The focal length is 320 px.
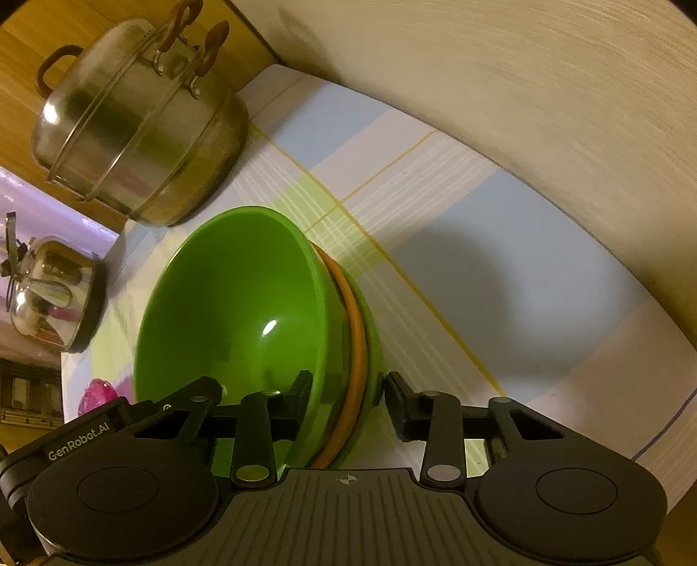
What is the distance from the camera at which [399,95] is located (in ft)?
0.962

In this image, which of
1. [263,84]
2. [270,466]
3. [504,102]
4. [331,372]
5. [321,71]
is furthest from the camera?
[263,84]

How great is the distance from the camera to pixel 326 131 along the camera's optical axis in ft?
1.144

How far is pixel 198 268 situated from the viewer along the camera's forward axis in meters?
0.175

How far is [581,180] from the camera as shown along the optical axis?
15.7 centimetres

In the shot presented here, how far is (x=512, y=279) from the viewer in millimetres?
201

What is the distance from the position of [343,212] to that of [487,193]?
0.423ft

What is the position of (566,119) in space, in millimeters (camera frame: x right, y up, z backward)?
(124, 102, -131)

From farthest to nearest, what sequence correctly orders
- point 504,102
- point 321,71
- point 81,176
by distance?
1. point 321,71
2. point 81,176
3. point 504,102

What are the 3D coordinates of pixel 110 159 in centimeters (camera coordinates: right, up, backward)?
(-28.2, 17.0, -29.0)

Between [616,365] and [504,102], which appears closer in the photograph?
[616,365]

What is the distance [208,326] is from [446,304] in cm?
15.8

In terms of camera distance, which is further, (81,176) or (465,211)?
(81,176)

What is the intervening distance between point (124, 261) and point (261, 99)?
0.396 metres

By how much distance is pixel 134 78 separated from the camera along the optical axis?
24.2cm

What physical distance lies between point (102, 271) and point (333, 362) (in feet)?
2.206

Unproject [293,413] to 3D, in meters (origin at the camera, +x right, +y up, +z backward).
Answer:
(-0.016, -0.035, -0.097)

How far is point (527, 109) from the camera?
6.12 inches

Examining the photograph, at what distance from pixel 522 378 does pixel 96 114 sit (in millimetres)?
470

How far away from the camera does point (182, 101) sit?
30.4 centimetres

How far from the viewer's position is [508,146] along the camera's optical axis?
0.207 metres

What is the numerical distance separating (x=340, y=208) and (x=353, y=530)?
0.281 m

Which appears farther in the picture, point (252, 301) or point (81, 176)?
point (81, 176)
